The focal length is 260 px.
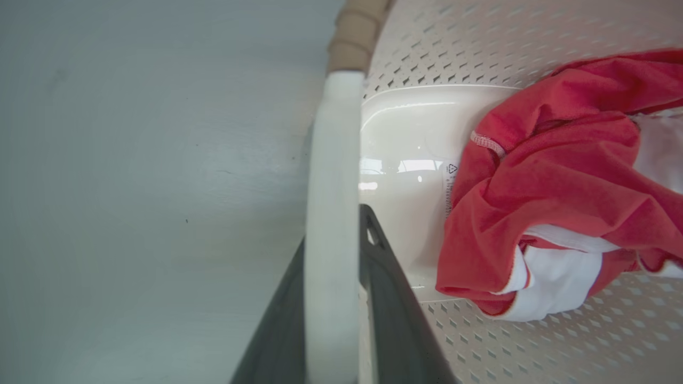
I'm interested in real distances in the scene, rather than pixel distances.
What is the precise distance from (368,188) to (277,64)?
0.110 metres

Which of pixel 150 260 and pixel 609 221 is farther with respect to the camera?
pixel 150 260

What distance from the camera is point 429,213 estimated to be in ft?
0.679

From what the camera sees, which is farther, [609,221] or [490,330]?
[490,330]

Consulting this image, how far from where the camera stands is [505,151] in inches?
7.30

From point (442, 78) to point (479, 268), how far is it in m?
0.128

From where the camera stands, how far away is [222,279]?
19.4 centimetres

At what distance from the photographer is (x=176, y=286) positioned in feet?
0.616

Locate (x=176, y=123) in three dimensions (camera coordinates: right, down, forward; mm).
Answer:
(-114, -54, 174)

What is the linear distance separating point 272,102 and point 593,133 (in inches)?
8.50

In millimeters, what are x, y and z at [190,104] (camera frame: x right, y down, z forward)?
(-104, -67, 175)

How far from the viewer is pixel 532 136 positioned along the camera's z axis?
0.593ft

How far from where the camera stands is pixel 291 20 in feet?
0.590

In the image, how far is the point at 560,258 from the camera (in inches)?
6.20

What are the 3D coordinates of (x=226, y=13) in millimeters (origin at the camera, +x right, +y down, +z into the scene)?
(-79, -130, 172)

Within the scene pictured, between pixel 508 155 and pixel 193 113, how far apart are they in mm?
219

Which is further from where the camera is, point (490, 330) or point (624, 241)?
point (490, 330)

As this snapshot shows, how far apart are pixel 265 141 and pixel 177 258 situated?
0.352ft

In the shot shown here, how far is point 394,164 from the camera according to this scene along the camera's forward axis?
0.649ft

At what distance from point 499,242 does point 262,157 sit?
0.535 ft

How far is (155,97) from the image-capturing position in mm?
170
